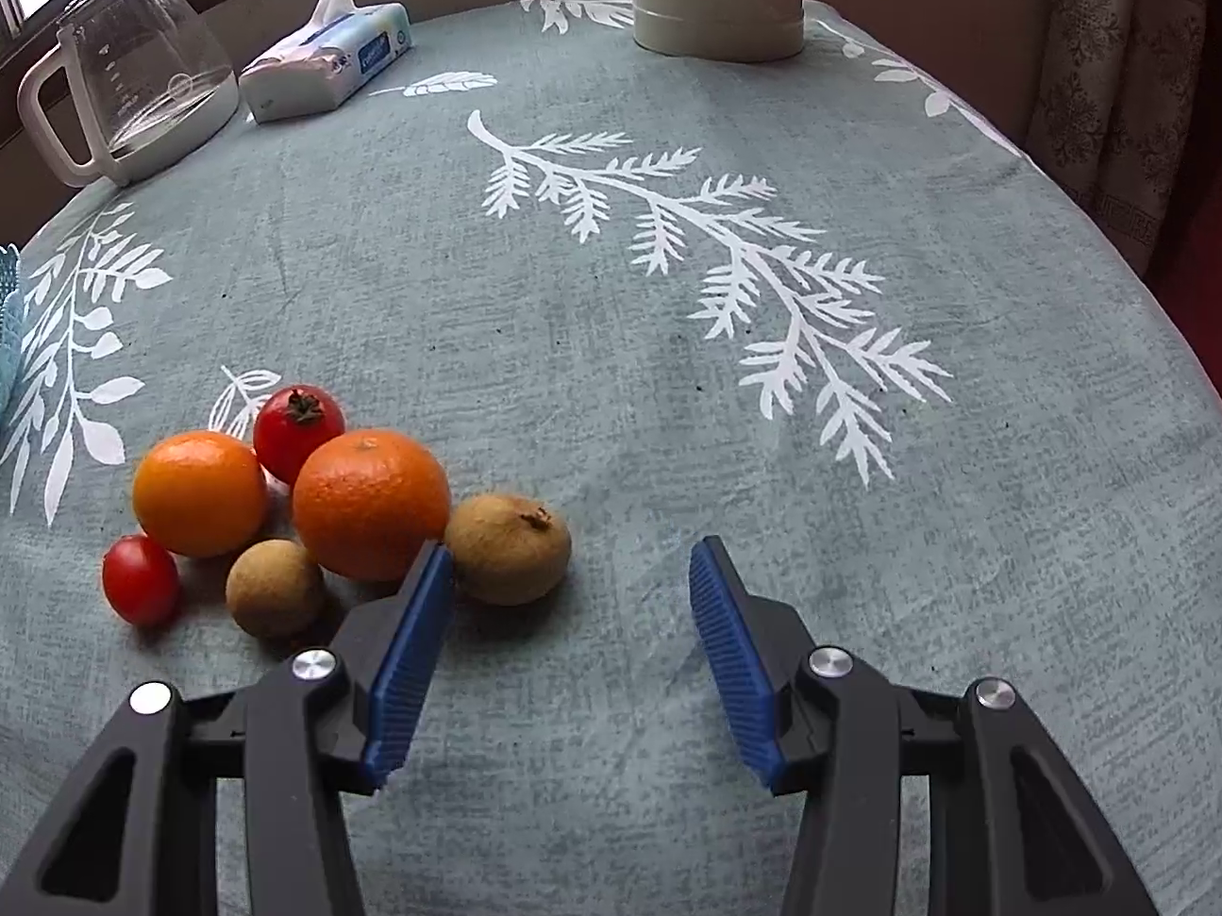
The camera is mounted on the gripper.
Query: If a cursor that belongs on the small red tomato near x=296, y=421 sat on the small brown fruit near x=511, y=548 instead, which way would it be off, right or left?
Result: right
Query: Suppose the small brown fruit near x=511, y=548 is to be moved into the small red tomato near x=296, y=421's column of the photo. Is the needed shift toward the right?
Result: no
